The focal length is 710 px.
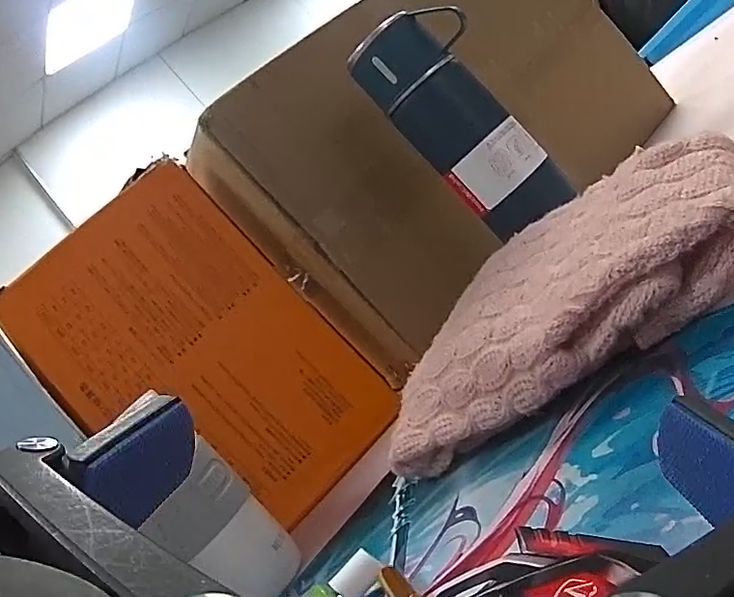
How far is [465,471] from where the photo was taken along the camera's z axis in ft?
1.185

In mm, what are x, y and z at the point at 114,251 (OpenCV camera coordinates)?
(-197, -33, 537)

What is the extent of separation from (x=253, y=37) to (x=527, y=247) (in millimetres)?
4792

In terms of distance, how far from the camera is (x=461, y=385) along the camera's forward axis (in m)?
0.359

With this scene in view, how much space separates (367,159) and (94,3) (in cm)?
338.1

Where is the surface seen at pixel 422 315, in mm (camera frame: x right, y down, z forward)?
(42, 13, 544)

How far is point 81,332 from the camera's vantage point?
20.22 inches

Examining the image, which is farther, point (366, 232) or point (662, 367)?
point (366, 232)

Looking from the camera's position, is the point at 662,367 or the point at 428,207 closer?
the point at 662,367

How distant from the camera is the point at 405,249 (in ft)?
1.796

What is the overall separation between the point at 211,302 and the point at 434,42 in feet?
0.839

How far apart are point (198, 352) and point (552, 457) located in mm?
319

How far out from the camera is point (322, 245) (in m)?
0.531

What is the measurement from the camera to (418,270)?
1.799 ft

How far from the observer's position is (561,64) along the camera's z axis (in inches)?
25.03

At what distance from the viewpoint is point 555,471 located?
11.12 inches

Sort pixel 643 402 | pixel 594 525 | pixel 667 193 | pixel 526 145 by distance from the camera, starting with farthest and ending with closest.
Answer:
pixel 526 145 → pixel 667 193 → pixel 643 402 → pixel 594 525

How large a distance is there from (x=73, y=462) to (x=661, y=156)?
30.3cm

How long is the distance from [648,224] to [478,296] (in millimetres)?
126

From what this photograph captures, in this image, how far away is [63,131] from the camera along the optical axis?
4.088 meters

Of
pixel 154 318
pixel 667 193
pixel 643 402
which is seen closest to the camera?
pixel 643 402

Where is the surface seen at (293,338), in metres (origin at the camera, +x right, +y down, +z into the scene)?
(-0.058, 0.031, 0.562)

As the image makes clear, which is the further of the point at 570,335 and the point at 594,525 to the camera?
the point at 570,335
